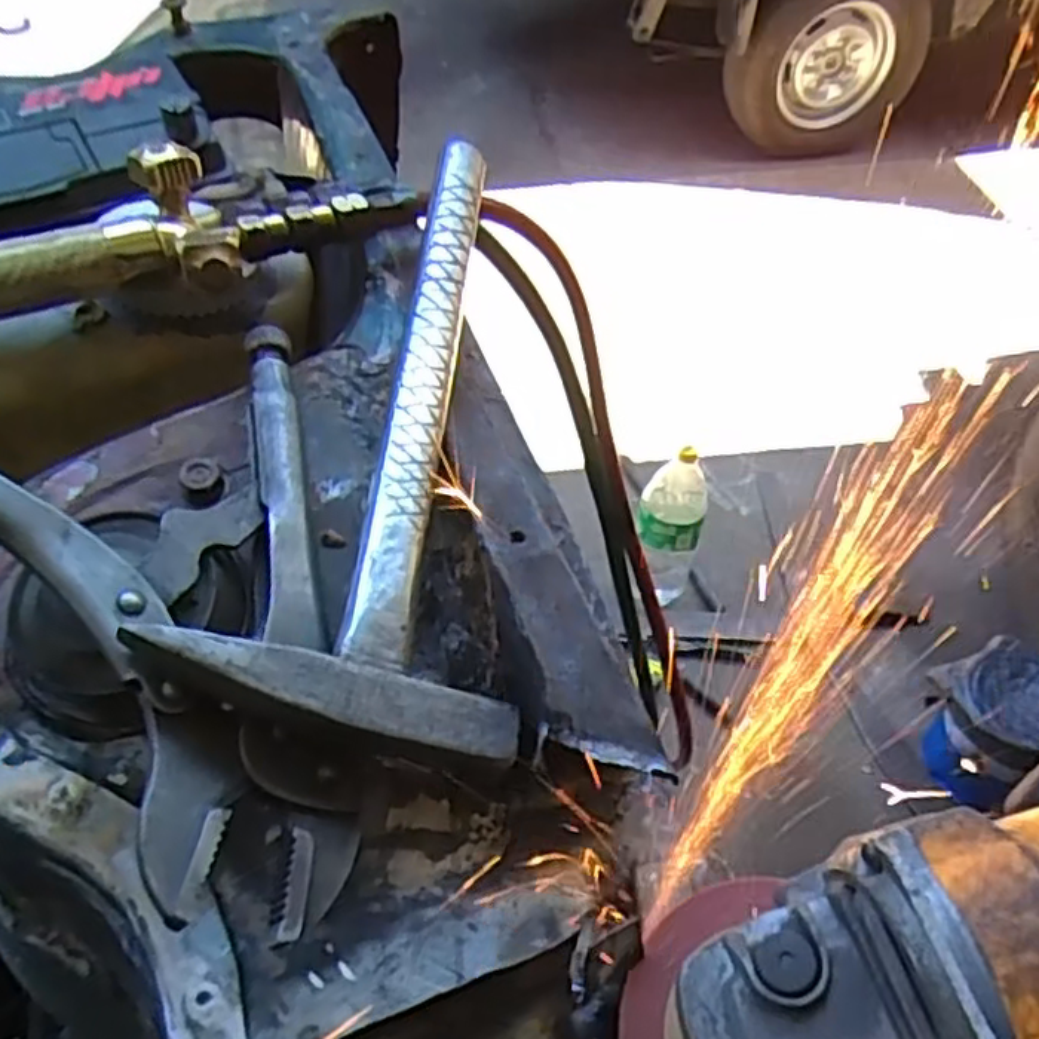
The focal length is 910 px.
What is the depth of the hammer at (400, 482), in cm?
34.2
